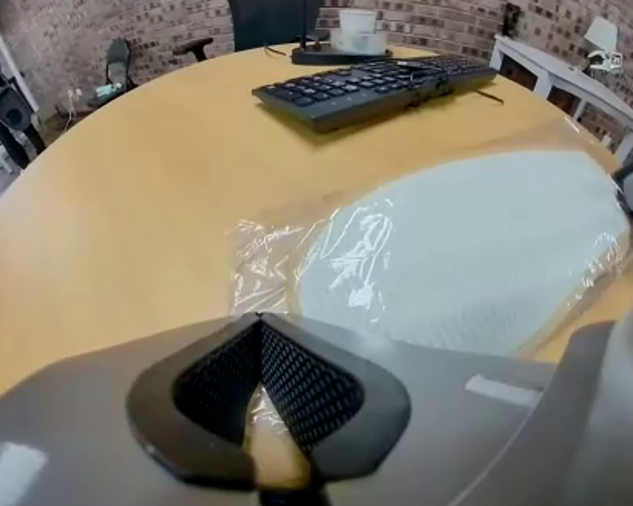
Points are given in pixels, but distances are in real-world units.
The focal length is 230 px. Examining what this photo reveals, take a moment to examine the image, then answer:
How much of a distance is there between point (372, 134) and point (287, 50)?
1.362ft

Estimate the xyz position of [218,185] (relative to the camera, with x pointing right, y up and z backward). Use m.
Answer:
(-0.083, 0.057, -0.181)

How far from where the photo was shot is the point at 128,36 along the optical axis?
98.5cm

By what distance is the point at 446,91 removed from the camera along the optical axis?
0.277 metres

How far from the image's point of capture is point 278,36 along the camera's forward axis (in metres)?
0.818

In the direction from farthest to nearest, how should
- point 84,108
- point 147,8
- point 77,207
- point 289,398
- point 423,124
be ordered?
point 84,108 → point 147,8 → point 423,124 → point 77,207 → point 289,398

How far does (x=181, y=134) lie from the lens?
22.5 centimetres

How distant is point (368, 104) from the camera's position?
21.4cm

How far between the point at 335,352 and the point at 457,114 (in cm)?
33.3

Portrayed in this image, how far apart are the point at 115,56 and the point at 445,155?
255.2 centimetres

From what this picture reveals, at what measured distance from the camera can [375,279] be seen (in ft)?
0.397

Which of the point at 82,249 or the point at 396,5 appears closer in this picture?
the point at 82,249

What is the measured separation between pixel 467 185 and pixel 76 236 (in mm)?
330

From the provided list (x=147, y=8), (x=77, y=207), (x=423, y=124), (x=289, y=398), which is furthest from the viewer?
(x=147, y=8)

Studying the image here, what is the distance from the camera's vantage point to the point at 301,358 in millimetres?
86

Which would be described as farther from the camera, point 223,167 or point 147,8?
point 147,8

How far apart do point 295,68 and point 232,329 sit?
0.435 metres

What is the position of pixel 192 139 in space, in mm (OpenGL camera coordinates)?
(-140, 129, -218)

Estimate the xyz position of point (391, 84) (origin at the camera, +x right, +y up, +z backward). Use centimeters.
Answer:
(10.0, 19.4, -23.5)

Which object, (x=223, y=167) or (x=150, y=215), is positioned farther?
(x=223, y=167)

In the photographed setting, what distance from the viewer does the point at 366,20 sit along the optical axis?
0.313 m

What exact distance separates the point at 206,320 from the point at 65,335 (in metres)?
0.113

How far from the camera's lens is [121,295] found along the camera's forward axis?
0.126 m
